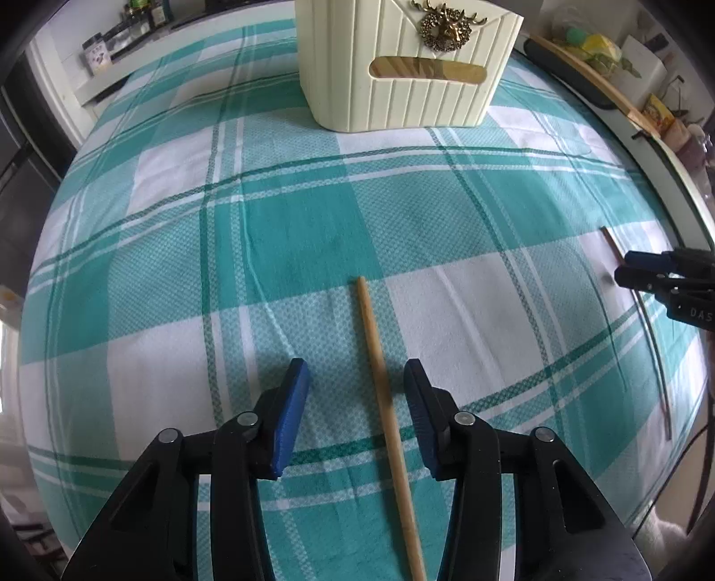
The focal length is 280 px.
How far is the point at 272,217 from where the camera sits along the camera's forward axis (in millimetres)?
156

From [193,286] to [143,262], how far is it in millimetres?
50

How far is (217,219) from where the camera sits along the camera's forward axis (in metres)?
0.154

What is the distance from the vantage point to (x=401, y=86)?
0.153m

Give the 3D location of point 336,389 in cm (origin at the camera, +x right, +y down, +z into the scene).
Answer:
(-0.9, 4.3, 12.4)

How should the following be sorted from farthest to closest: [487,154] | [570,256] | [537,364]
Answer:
1. [487,154]
2. [570,256]
3. [537,364]

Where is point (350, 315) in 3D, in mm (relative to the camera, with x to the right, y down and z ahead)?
(-2, 10, 137)

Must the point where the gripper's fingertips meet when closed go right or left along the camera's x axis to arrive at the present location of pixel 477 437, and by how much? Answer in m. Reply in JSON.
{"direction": "right", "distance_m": 0.035}

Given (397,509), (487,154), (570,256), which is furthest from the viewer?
(487,154)

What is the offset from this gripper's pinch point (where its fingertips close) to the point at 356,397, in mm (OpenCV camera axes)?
(1, 13, -8)

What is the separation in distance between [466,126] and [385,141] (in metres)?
0.088

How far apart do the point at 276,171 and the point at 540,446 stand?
20.1 centimetres

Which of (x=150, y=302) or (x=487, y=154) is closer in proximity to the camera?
(x=150, y=302)

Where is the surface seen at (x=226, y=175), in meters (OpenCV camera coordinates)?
(-0.092, -0.085, 0.168)

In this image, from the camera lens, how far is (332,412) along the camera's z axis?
119mm

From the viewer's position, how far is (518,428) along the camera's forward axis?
11.7 cm

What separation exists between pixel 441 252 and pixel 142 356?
18.4 centimetres

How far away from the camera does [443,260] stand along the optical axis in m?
0.151

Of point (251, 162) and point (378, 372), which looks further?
point (251, 162)

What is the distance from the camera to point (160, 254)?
144 mm

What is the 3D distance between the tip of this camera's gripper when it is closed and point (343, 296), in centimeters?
3.6

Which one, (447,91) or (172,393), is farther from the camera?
(447,91)

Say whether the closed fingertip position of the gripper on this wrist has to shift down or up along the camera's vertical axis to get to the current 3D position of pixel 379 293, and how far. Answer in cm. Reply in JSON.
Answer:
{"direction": "up", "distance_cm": 3.6}

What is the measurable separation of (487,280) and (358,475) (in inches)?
4.91

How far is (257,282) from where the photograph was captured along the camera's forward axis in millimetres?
141

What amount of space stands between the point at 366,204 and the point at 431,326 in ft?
0.270

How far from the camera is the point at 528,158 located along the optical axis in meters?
0.197
